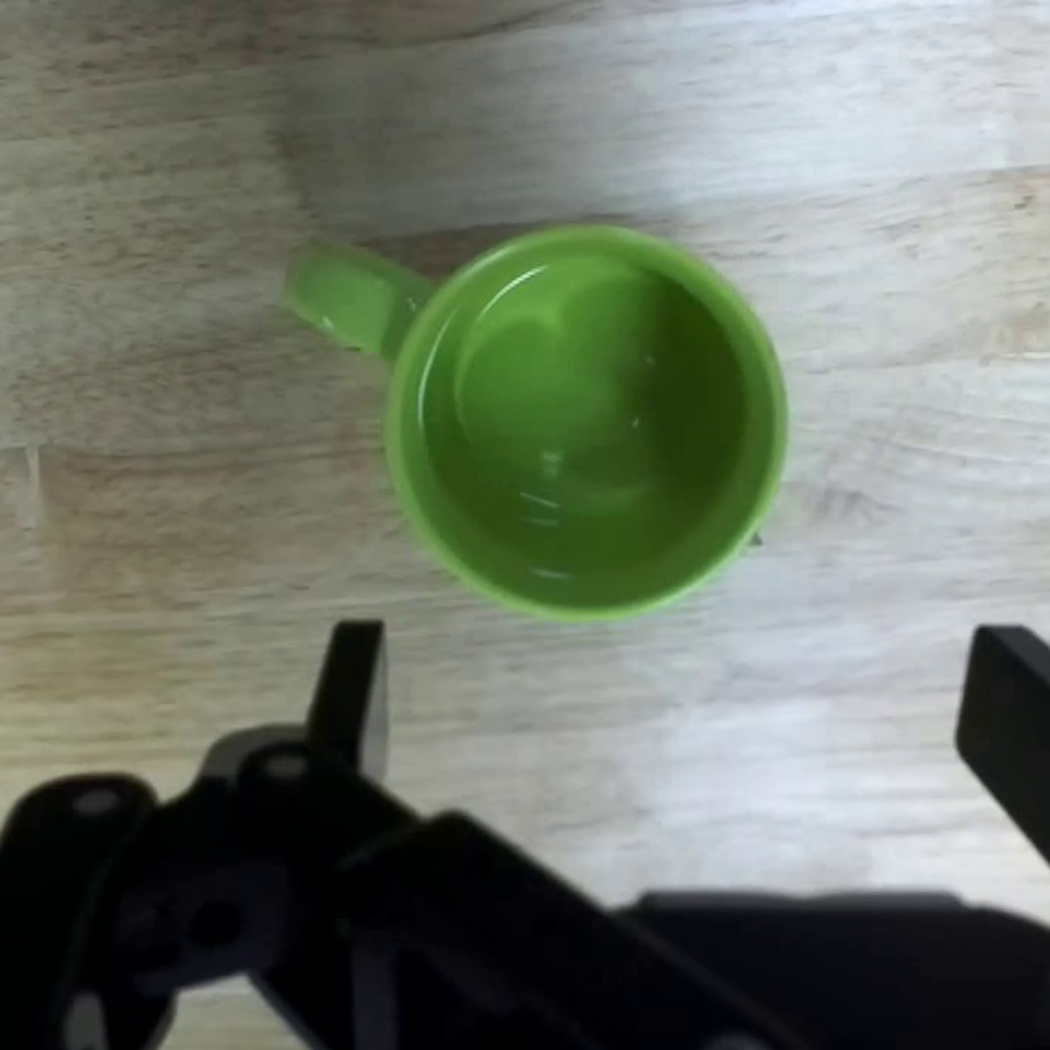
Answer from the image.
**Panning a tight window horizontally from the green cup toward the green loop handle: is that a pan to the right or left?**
Left.

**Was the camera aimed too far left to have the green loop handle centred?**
No.

